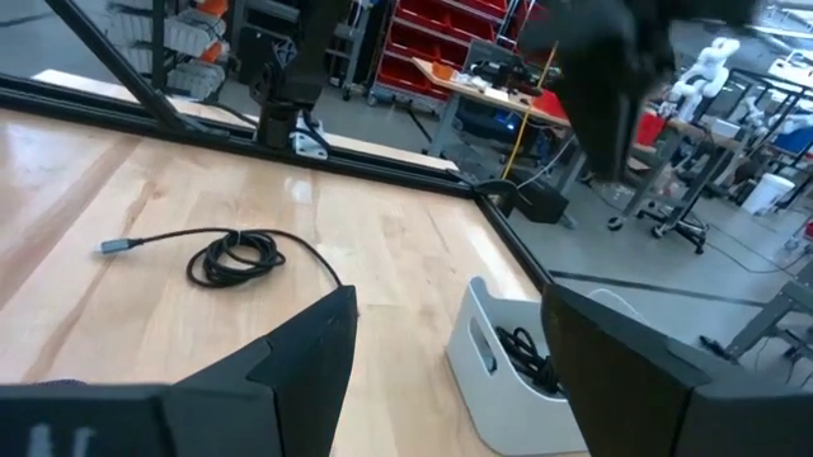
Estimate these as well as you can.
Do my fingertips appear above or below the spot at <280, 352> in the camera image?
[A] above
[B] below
[A] above
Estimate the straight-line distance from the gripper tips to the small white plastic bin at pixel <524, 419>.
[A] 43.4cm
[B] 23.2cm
[B] 23.2cm
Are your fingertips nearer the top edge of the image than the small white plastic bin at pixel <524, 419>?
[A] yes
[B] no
[A] yes
